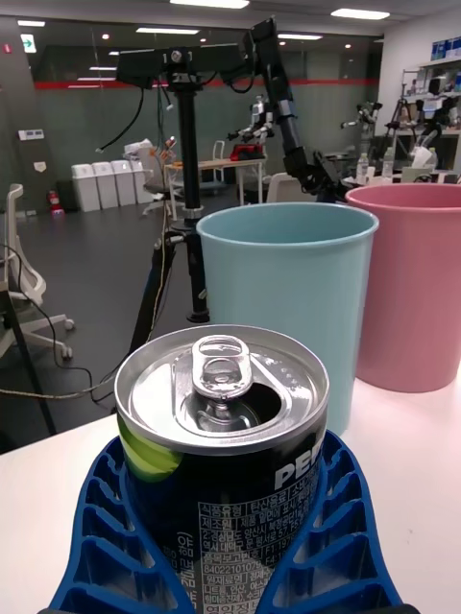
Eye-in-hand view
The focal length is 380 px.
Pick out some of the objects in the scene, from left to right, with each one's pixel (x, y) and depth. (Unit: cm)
1. green exit sign: [28, 40], 514.3 cm
2. red fire extinguisher: [53, 198], 566.7 cm
3. white trash bin: [85, 189], 583.5 cm
4. white trash bin: [104, 174], 589.4 cm
5. white trash bin: [122, 169], 605.6 cm
6. white trash bin: [143, 197], 630.7 cm
7. black tripod: [184, 90], 66.1 cm
8. wooden table: [223, 163], 466.4 cm
9. white office chair: [282, 187], 181.4 cm
10. light blue bin: [300, 271], 28.6 cm
11. clear plastic bottle: [362, 166], 235.6 cm
12. clear plastic bottle: [388, 159], 260.3 cm
13. black tripod: [394, 125], 580.3 cm
14. pink bin: [411, 338], 42.1 cm
15. clear plastic bottle: [432, 163], 217.9 cm

